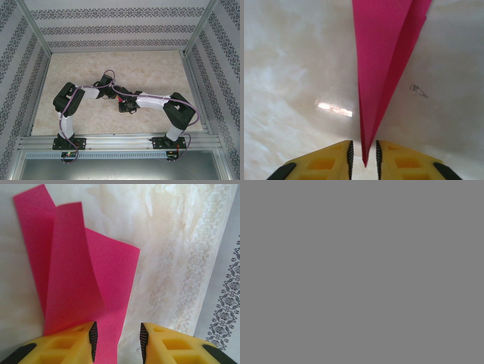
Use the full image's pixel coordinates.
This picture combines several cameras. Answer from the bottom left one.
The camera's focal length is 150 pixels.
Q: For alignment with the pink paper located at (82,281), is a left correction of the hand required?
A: yes
